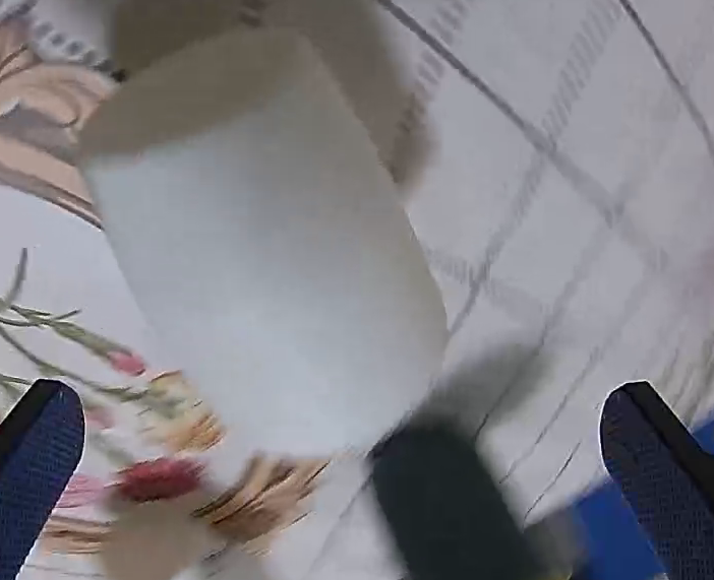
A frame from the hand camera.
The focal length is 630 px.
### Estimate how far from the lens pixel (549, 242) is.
about 10.8 in

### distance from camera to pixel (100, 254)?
about 7.7 in

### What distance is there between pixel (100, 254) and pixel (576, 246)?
about 8.2 in

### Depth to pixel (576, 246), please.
about 11.2 in

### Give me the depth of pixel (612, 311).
about 13.3 in

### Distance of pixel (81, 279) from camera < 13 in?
yes

